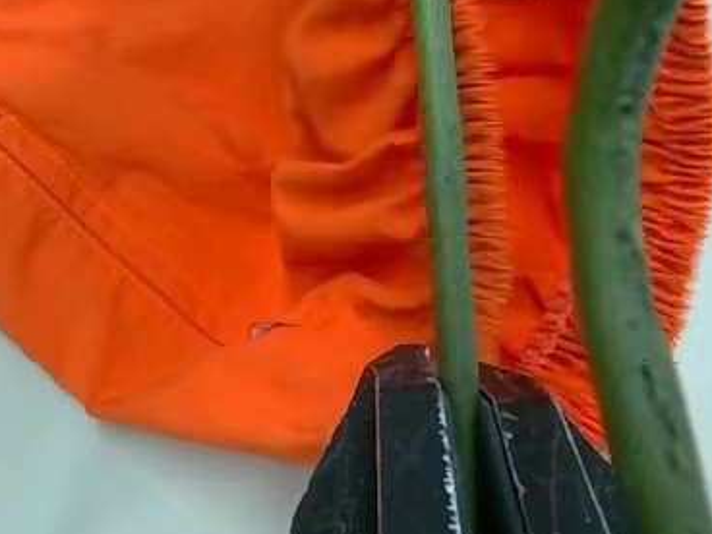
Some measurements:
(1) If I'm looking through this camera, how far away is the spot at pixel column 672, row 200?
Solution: 11.3 centimeters
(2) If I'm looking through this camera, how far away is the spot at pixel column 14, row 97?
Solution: 22.2 centimeters
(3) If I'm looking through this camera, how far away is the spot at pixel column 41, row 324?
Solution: 20.2 centimeters
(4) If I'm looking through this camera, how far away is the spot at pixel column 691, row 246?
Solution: 11.4 centimeters
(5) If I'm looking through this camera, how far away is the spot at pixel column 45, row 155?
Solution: 21.7 centimeters
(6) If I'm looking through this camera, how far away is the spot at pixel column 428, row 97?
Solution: 8.9 centimeters
